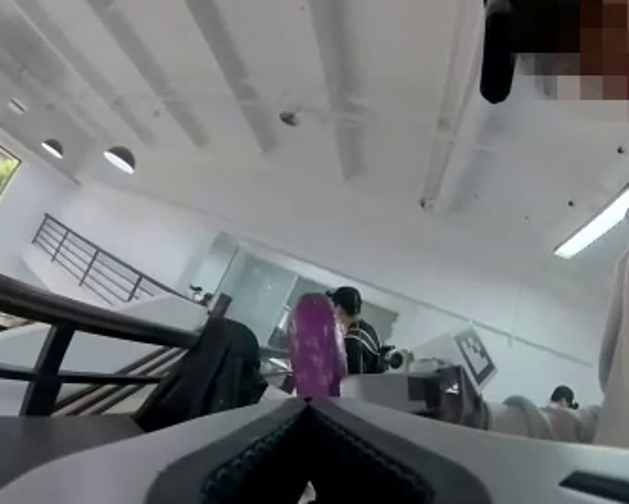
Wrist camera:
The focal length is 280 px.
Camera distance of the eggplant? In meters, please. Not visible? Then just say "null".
The camera is 0.21 m from the eggplant.
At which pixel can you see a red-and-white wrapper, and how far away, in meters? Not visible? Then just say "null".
null
